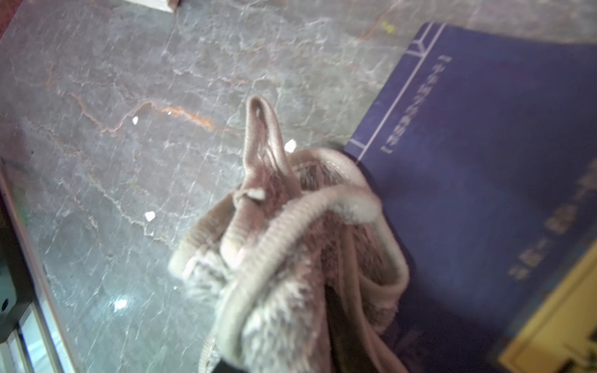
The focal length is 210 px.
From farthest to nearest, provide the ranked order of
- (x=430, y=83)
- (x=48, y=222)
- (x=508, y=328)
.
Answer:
(x=48, y=222) → (x=430, y=83) → (x=508, y=328)

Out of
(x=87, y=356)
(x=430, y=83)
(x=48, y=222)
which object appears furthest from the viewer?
(x=48, y=222)

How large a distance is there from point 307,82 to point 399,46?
2.08 inches

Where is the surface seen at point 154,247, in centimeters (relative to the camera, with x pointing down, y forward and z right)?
(4.2, 14.9, -10.0)

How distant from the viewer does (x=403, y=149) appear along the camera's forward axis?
0.095 meters

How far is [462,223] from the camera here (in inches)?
3.27

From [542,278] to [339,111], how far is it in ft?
0.340

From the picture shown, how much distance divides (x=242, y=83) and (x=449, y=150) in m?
0.128

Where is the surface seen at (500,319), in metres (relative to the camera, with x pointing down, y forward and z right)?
(0.045, 0.075, 0.074)

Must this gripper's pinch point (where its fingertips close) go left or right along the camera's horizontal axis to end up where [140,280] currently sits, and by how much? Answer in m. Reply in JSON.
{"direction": "left", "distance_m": 0.110}

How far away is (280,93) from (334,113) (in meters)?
0.038

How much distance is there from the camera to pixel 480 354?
75 mm

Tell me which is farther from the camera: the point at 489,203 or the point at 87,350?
the point at 87,350

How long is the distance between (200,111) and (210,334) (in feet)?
0.451

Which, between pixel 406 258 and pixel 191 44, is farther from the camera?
pixel 191 44

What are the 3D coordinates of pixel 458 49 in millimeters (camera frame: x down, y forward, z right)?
(-57, 94, 74)

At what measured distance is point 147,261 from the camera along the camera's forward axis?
5.86 inches

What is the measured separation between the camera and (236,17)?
0.514 ft

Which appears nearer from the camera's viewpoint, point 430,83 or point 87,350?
point 430,83

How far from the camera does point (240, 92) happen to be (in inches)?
5.70

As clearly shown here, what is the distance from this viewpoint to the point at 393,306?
0.081m

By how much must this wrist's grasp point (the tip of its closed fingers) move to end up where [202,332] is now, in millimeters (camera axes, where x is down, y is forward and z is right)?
(33, 31, -57)

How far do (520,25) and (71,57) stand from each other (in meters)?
0.377

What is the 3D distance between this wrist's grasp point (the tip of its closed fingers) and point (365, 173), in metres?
0.065

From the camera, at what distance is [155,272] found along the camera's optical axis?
5.72 inches

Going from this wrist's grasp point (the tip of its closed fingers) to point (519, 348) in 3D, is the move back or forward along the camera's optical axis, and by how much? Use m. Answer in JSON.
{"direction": "back", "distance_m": 0.023}

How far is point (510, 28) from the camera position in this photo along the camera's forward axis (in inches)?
3.89
